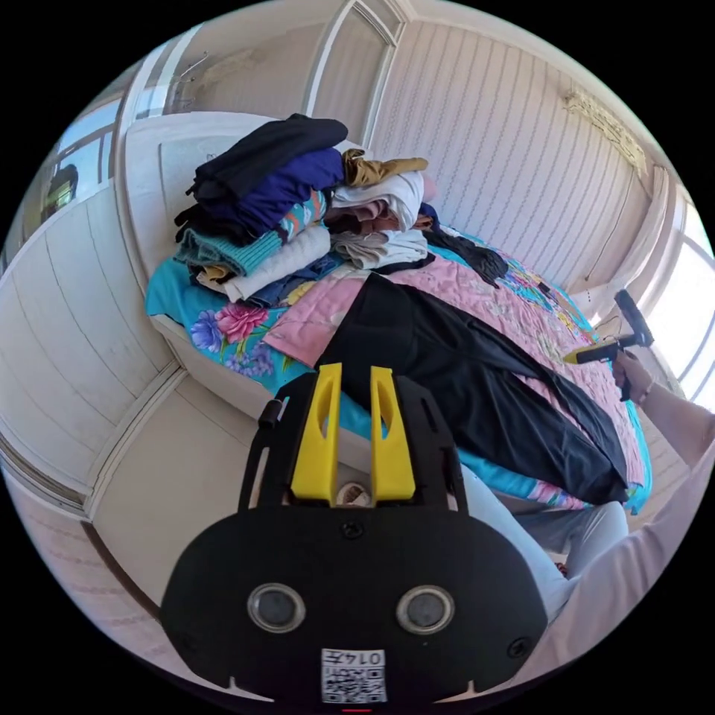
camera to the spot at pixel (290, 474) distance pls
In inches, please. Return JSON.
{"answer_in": 2.5}
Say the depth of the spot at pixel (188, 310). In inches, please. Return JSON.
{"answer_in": 15.3}
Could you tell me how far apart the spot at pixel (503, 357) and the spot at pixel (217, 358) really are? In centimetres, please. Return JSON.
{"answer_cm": 64.1}
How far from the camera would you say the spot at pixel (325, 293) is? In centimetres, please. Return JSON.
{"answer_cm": 45.3}
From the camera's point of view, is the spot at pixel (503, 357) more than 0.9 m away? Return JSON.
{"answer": false}
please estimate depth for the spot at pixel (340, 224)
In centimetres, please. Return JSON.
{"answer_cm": 52.6}
